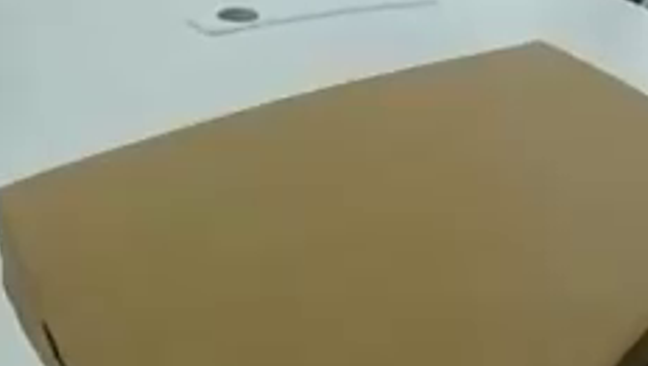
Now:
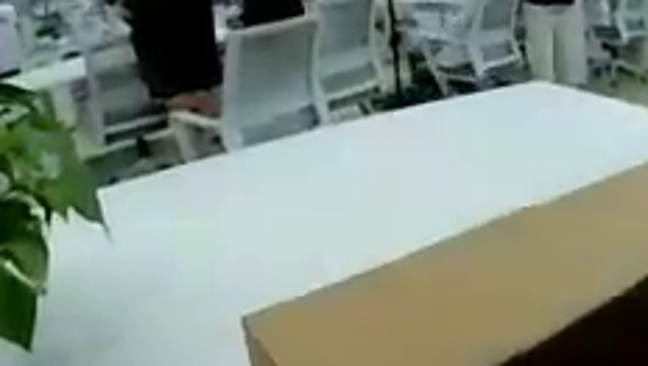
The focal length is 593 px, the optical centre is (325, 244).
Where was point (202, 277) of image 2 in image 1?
out of view
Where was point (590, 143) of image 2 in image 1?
out of view
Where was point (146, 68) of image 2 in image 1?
out of view
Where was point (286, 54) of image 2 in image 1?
out of view
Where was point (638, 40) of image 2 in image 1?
out of view
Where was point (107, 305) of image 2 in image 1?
out of view
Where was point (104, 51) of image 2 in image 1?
out of view
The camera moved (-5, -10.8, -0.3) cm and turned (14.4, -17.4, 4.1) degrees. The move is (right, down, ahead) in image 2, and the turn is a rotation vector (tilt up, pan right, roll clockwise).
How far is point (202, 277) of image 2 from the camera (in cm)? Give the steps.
Same point in image 1: out of view, so can't triangulate
Estimated depth ≈ 64.2 cm
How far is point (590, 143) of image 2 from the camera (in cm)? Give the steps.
Same point in image 1: out of view, so can't triangulate
Estimated depth ≈ 87.0 cm
